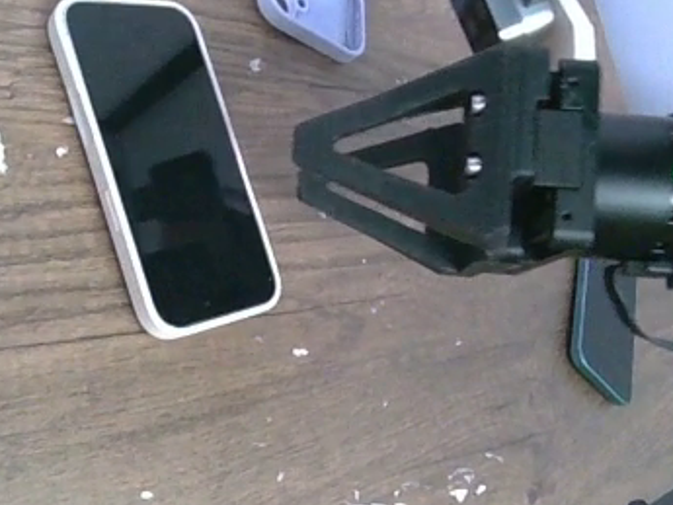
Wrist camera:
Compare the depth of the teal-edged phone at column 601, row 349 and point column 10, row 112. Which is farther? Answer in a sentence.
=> Of the teal-edged phone at column 601, row 349 and point column 10, row 112, the one with the larger depth is the teal-edged phone at column 601, row 349.
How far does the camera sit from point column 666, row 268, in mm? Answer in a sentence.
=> The distance from the camera to point column 666, row 268 is 303mm.
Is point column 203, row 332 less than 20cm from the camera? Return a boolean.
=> False
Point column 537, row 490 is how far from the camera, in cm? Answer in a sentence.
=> In camera coordinates, point column 537, row 490 has a depth of 47.5cm.
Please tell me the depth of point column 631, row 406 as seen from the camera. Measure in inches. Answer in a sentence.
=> Point column 631, row 406 appears at a camera distance of 23.2in.
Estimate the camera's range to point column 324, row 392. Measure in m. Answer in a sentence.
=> Point column 324, row 392 is at a depth of 0.373m.
